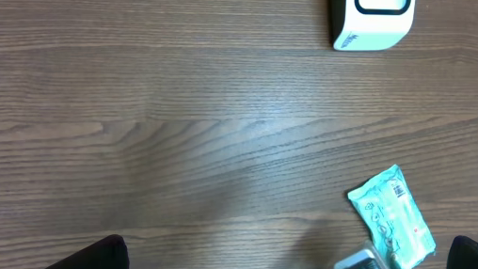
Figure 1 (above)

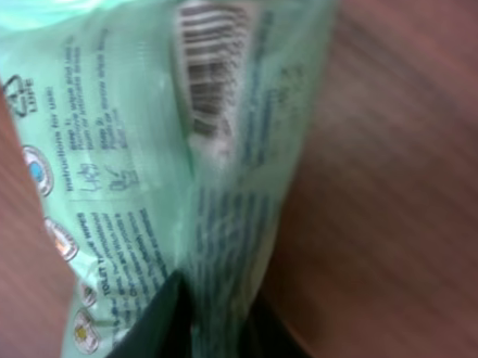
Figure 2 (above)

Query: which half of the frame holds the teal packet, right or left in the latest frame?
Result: left
